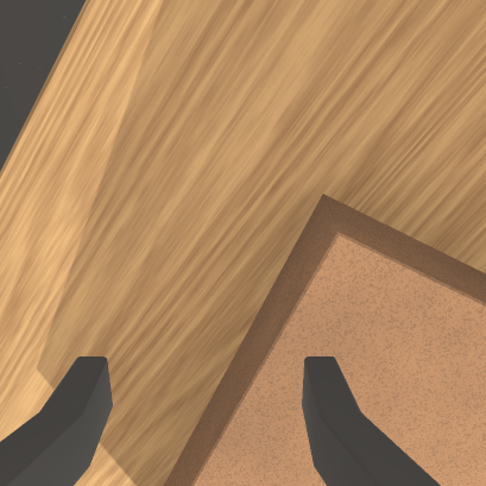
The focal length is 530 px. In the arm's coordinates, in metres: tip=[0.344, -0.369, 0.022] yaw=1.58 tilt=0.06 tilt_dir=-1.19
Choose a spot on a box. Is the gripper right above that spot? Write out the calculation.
Box: pixel (416, 380)
Spot straight below the gripper: (225, 288)
Gap right in the image ≈ 0.072 m
Gap up in the image ≈ -0.010 m
Image right, in the arm's axes = (cos(yaw), sin(yaw)) = (cos(1.58), sin(1.58)) = (-0.009, 1.000)
Image up, in the arm's axes = (-sin(yaw), cos(yaw)) = (-1.000, -0.009)
Move = gap right × image right + gap up × image up = 0.072 × (-0.009, 1.000) + (-0.010) × (-1.000, -0.009) = (0.009, 0.072) m
Target = tip + move = (0.344, -0.369) + (0.009, 0.072) = (0.353, -0.297) m
Length of the move = √(0.009² + 0.072²) = 0.073 m
Lined up (within 0.02 m)? 0.073 ≥ 0.02, so no
